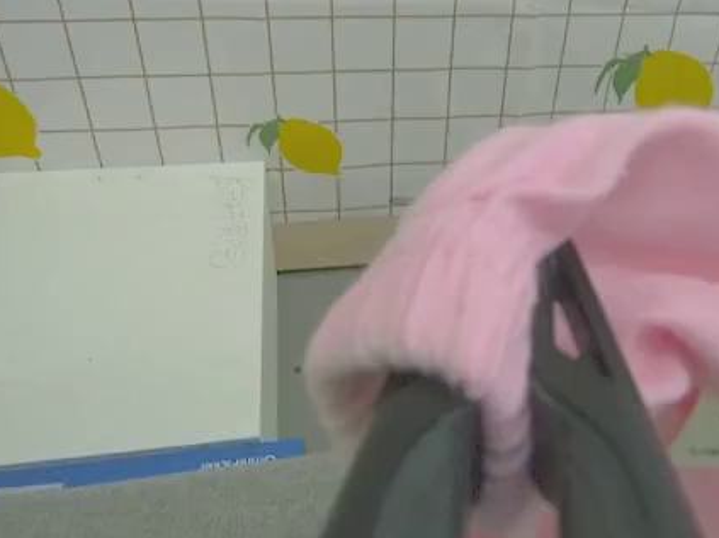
For this image, determine the depth of the spot at pixel column 206, row 117. About 0.695 m
Give an estimate of the distance between the spot at pixel column 24, row 341 and the spot at pixel column 267, row 294. About 0.176 m
the depth at the spot at pixel column 418, row 67? About 0.675 m
Are the camera and the spot at pixel column 384, row 65 separated by more than 1 m? (yes/no) No
How far does the spot at pixel column 267, row 294 lie from the point of view of this shot? About 0.681 m
depth of the spot at pixel column 135, row 348 About 0.589 m
Determine whether the spot at pixel column 56, row 100 is positioned at a distance of less than 0.4 m from the camera. (yes/no) No
